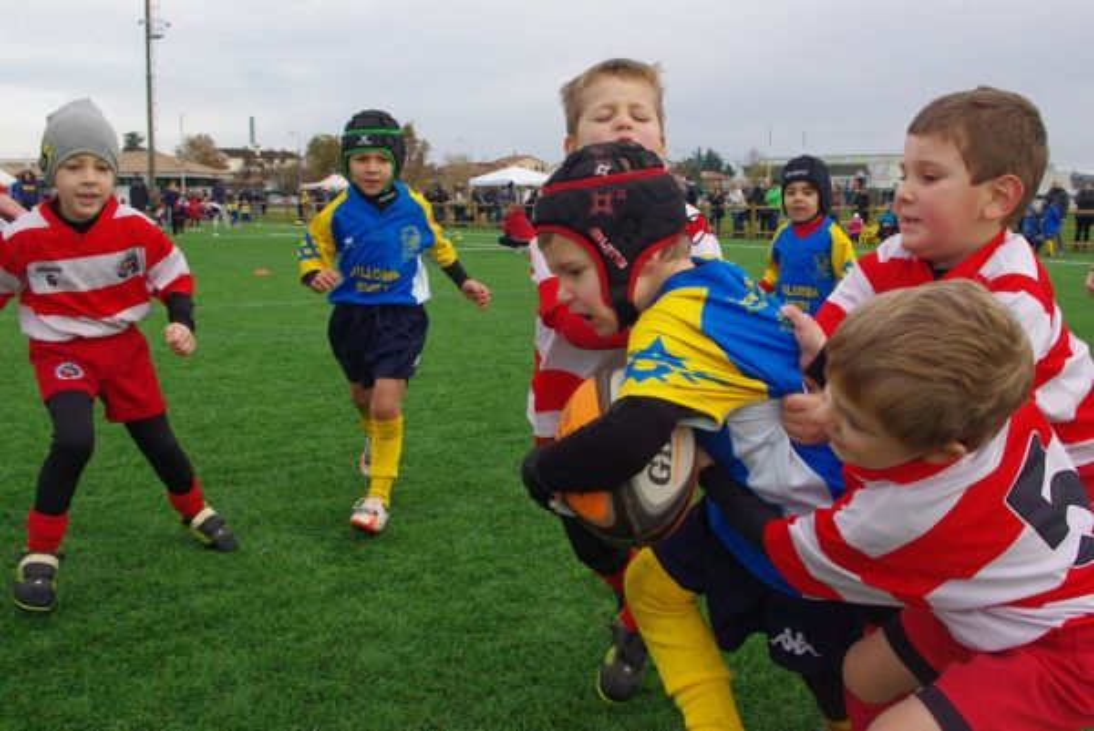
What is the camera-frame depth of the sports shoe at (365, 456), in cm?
579.7
